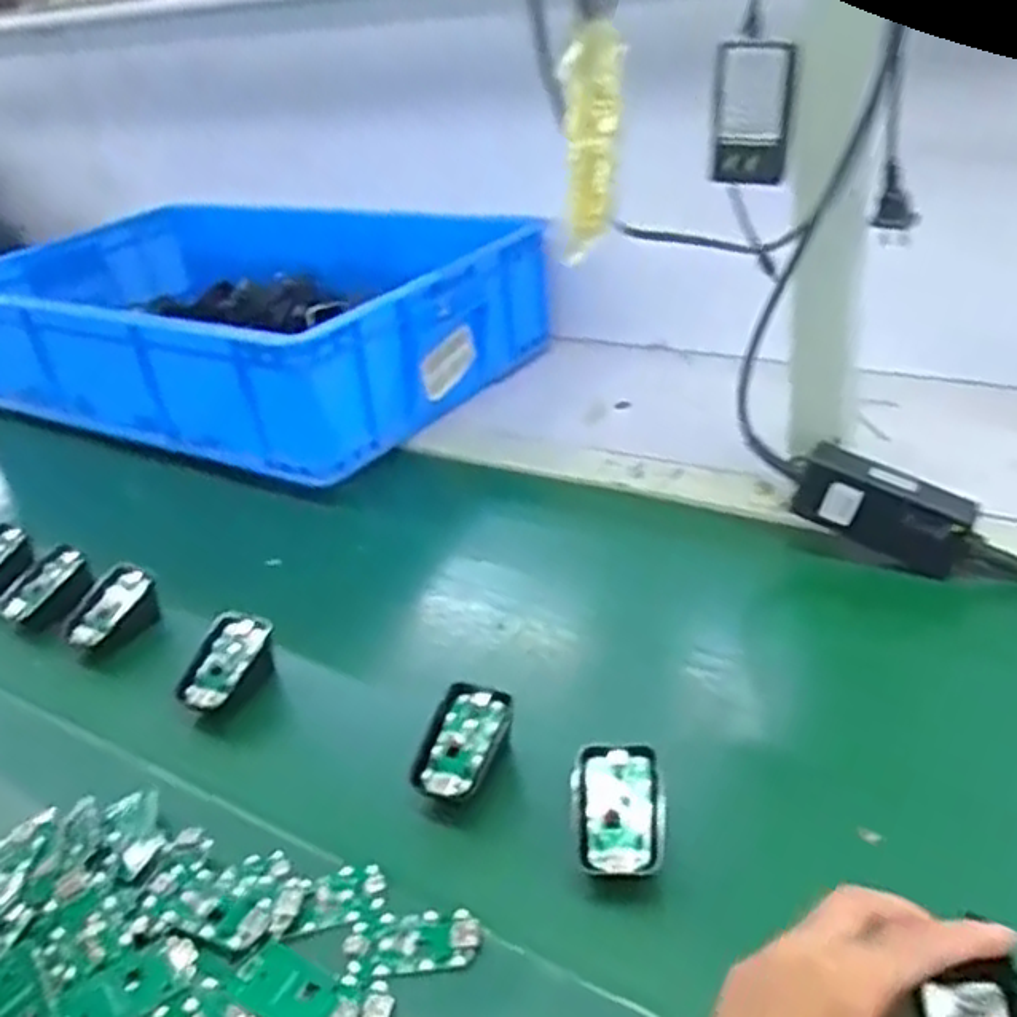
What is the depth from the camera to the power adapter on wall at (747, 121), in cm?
61.4
